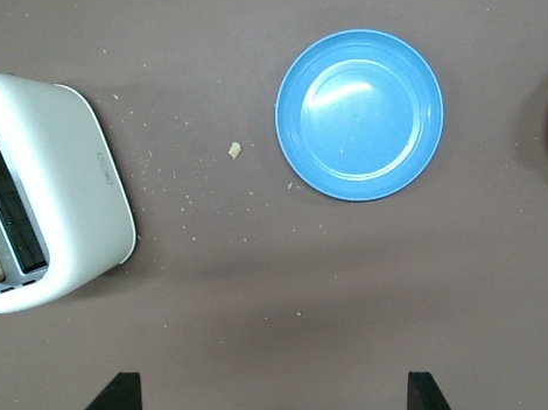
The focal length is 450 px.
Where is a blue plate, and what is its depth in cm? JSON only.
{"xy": [359, 107], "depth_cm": 54.2}
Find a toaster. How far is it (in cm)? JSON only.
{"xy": [25, 139], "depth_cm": 40.1}
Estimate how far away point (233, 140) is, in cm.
55.5
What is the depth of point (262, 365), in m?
0.598
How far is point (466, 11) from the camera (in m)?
0.535
